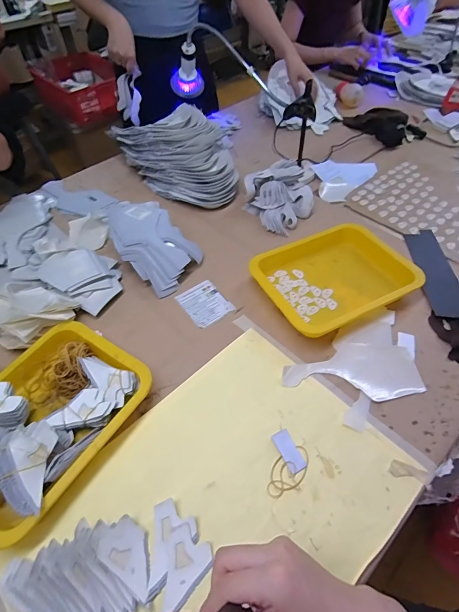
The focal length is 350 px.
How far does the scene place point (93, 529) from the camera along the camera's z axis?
373mm

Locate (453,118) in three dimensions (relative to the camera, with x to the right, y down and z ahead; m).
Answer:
(0.676, -0.566, 1.067)

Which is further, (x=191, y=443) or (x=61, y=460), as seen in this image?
(x=191, y=443)

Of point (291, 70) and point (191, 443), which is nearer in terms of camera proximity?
point (191, 443)

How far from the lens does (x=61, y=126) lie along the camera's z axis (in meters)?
2.270

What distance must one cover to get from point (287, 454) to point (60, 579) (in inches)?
10.82

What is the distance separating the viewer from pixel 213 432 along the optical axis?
48.1 centimetres

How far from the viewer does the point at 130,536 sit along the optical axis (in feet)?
1.283

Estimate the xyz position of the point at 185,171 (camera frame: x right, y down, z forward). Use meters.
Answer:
(-0.100, -0.303, 0.795)

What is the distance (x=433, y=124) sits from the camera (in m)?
1.053

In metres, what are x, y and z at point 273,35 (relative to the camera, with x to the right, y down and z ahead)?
(0.117, -0.728, 0.950)

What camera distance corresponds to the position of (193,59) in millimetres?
868

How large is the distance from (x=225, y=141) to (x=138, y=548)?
98.7cm

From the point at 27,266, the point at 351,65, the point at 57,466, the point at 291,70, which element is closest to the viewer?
the point at 57,466

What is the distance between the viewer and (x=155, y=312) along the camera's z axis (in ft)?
1.960

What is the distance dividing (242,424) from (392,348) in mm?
255

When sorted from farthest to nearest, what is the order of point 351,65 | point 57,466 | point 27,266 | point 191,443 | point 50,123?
1. point 50,123
2. point 351,65
3. point 27,266
4. point 191,443
5. point 57,466

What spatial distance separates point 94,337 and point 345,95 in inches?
43.00

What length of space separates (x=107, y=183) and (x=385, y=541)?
86.9 cm

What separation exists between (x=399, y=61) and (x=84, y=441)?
1.565m

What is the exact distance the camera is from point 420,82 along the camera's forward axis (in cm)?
117.7

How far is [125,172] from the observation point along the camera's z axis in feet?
2.900
